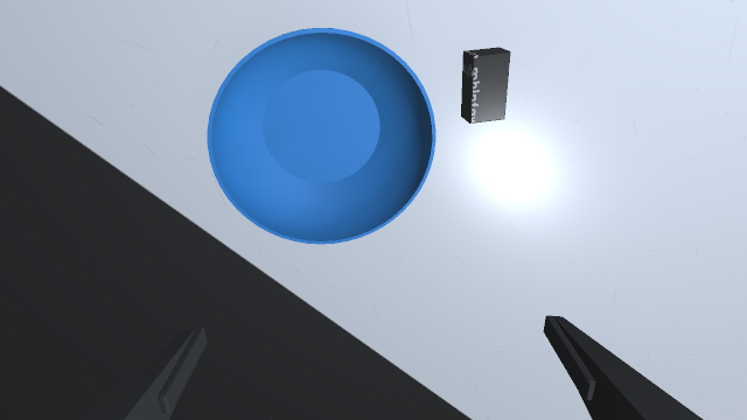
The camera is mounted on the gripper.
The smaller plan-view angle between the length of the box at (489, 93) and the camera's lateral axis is 86°.
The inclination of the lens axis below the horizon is 59°.
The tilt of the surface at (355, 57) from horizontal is 45°.
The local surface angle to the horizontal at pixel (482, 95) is 0°.
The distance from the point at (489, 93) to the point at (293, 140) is 151 millimetres.
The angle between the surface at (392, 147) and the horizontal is 41°.
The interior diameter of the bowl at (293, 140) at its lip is 147 millimetres.
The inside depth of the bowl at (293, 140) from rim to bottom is 42 millimetres.
